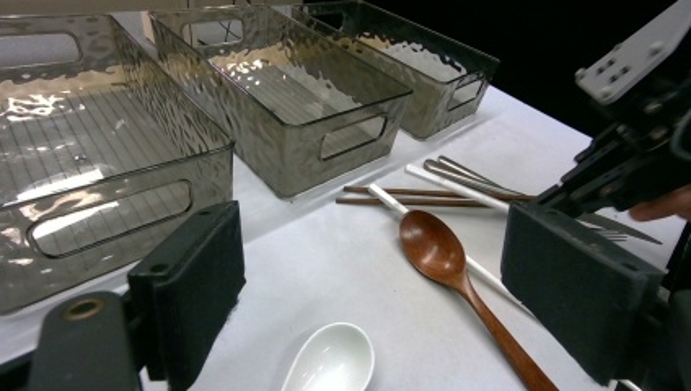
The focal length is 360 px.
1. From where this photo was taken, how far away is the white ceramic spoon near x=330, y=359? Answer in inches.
8.1 inches
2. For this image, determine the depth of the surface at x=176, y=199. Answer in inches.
11.3 inches
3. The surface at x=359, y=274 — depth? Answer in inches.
10.6 inches
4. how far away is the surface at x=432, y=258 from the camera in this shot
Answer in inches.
10.9 inches
